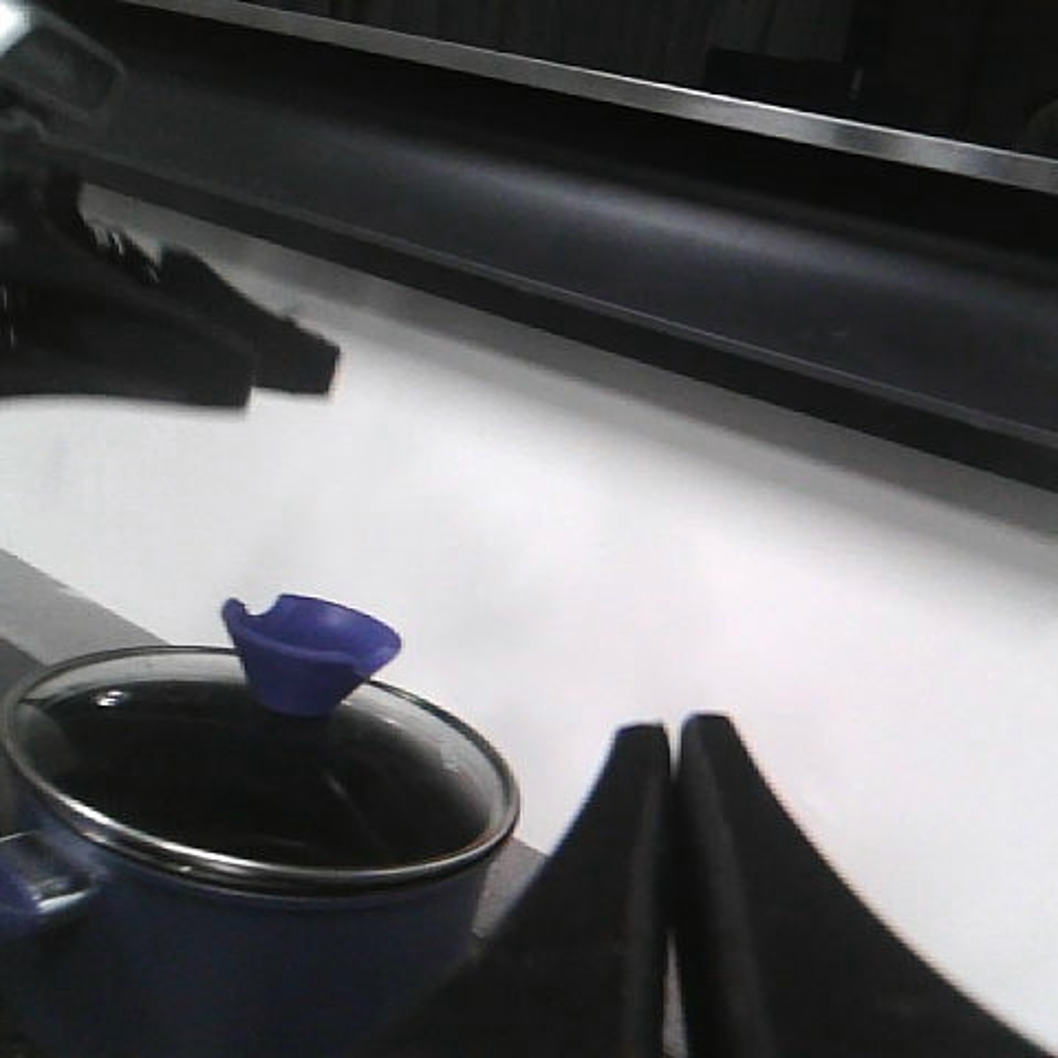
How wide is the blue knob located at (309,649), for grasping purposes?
About 5.1 cm.
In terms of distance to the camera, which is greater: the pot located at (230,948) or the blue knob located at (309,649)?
The blue knob.
